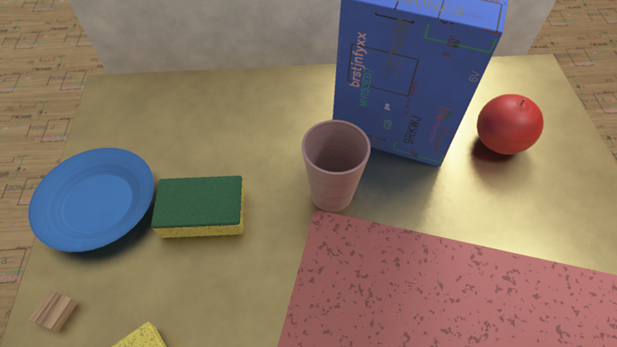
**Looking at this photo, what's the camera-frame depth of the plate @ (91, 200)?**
532 mm.

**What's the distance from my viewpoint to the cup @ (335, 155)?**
520 mm.

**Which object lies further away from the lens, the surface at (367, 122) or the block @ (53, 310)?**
The surface at (367, 122).

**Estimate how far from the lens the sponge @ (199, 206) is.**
494 mm.

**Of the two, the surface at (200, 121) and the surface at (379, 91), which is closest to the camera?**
The surface at (379, 91).

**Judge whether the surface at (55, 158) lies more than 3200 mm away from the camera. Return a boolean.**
False

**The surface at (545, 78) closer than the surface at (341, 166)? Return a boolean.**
False

